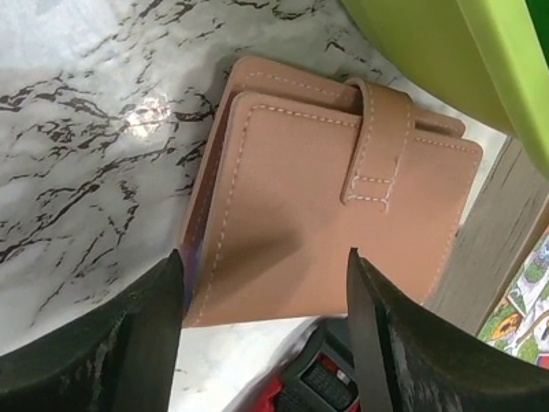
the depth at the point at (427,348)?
3.3 inches or so.
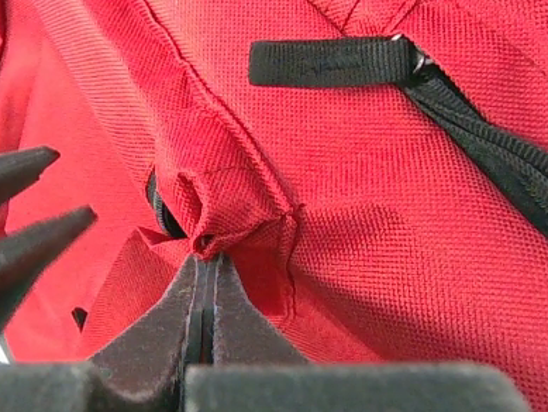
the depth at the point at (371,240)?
5.7 inches or so.
